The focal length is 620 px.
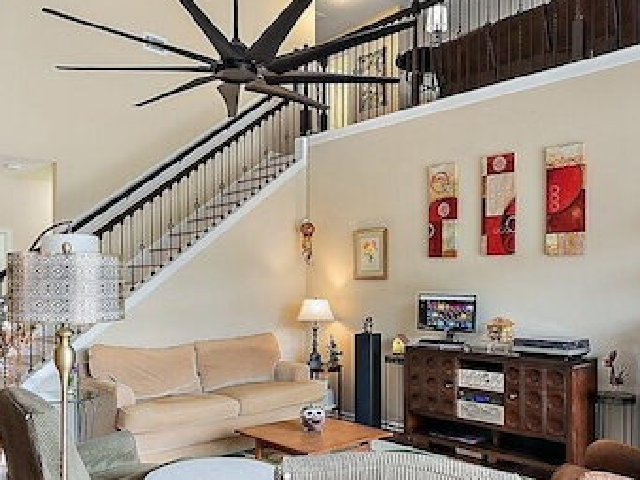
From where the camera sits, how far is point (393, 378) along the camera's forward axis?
255 inches

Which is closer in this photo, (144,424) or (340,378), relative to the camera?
(144,424)

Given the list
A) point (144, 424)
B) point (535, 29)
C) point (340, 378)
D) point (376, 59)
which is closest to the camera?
point (144, 424)

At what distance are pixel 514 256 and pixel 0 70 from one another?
5.44 m

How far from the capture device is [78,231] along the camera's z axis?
6794 millimetres

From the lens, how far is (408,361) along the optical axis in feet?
18.9

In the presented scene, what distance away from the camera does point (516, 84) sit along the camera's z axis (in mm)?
5492

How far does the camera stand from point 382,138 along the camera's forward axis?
22.0ft

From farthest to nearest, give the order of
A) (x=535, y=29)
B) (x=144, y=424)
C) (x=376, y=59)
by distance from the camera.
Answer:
(x=376, y=59)
(x=535, y=29)
(x=144, y=424)

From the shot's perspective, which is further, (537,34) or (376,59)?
(376,59)

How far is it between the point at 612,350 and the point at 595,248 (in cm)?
80

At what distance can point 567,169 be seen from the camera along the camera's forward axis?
202 inches

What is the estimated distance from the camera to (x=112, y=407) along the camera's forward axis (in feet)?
16.2

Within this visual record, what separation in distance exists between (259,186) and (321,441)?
403 centimetres

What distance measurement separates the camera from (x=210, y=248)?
661 centimetres

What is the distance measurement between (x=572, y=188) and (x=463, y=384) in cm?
186

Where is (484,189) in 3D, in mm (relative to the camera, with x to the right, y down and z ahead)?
(1493, -450, 5704)

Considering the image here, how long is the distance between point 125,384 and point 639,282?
13.9 ft

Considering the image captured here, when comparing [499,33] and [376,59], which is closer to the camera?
[499,33]

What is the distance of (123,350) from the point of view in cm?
554

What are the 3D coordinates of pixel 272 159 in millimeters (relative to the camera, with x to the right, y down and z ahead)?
(-631, -1061, 8337)

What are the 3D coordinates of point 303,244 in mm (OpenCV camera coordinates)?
(-204, 63, 7418)

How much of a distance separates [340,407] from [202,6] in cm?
530
